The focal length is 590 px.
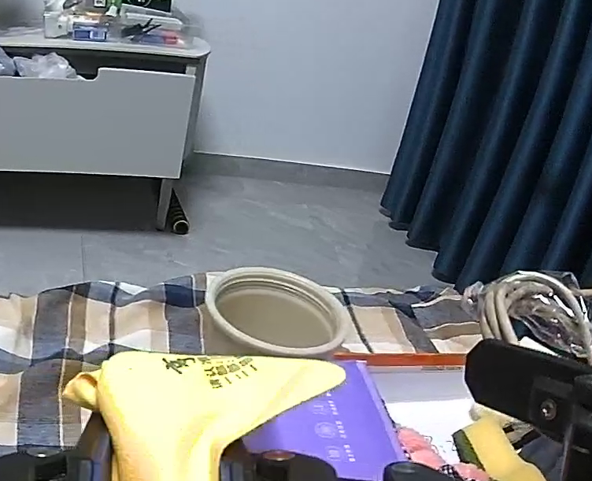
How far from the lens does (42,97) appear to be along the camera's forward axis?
3.583ft

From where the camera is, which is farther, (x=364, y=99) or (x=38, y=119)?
(x=364, y=99)

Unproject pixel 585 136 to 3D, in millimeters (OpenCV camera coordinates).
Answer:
(646, -233, 1160)

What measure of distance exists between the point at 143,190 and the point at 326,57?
713 millimetres

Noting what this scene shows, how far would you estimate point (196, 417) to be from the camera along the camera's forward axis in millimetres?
125

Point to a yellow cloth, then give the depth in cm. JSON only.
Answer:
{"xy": [195, 426], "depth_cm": 12.3}

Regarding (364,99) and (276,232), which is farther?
(364,99)

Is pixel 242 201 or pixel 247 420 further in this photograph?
pixel 242 201

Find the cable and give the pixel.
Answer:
(549, 308)

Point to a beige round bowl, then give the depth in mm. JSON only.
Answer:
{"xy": [274, 312], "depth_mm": 395}

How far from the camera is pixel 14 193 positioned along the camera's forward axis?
145.9 centimetres

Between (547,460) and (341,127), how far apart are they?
166.5 cm

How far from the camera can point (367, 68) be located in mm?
1854

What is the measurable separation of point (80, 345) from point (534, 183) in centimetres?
119.4

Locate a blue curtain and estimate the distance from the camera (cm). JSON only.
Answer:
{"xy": [573, 16], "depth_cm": 115.1}

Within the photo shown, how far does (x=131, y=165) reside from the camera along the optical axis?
1.245 metres

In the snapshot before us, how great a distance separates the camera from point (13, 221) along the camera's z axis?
4.390 ft

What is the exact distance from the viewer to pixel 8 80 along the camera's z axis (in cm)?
104.6

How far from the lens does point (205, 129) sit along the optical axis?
5.890ft

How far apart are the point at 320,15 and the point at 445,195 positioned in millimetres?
655

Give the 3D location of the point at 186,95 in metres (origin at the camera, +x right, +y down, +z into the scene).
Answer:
(-0.223, -0.311, 1.206)
